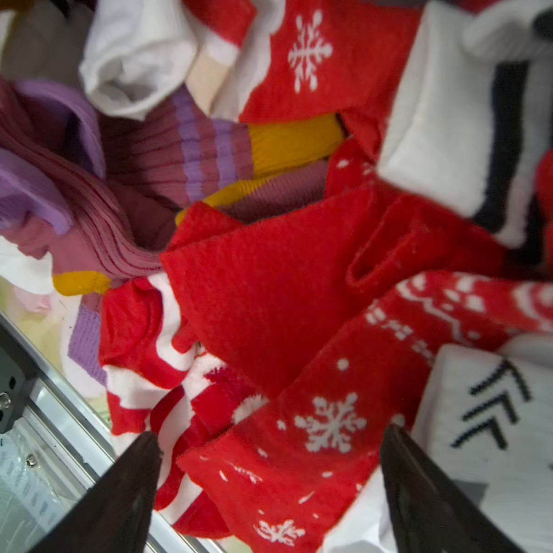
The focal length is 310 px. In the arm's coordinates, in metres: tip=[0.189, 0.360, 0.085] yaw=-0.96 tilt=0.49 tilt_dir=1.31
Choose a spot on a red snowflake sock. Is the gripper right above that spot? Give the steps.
Red snowflake sock: pixel (327, 431)
Spot straight below the gripper: (276, 431)
Error right in the picture ≈ 0.017 m
Error up in the picture ≈ 0.002 m
Picture right, in the arm's axes = (cos(yaw), sin(yaw)) = (cos(-0.96), sin(-0.96)) = (0.574, -0.819)
Picture up, in the arm's axes = (-sin(yaw), cos(yaw)) = (0.819, 0.574)
Move = error right × picture right + error up × picture up = 0.017 × (0.574, -0.819) + 0.002 × (0.819, 0.574) = (0.011, -0.013) m
Goal = tip + move = (0.189, 0.360) + (0.011, -0.013) = (0.200, 0.347) m
Length of the move = √(0.011² + (-0.013)²) = 0.017 m
Lined up (within 0.02 m)? 0.017 < 0.02, so yes
